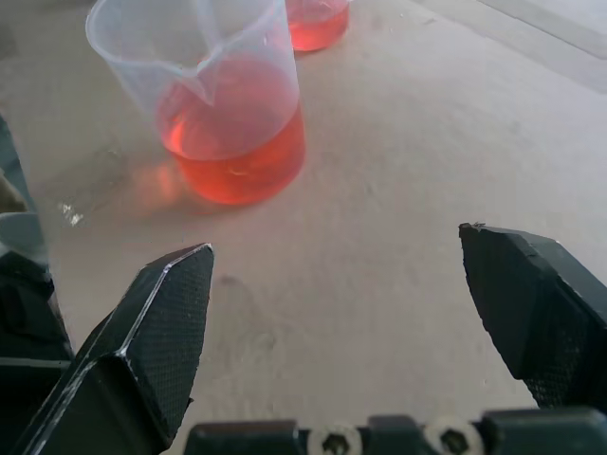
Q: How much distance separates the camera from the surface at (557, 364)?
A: 6.5 centimetres
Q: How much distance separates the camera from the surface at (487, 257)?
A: 8.6 centimetres
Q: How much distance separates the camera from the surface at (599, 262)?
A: 19.5 centimetres
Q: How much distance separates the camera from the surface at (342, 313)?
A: 19.9 centimetres
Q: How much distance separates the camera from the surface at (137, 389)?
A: 6.2 centimetres
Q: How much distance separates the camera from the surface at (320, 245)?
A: 22.1 centimetres
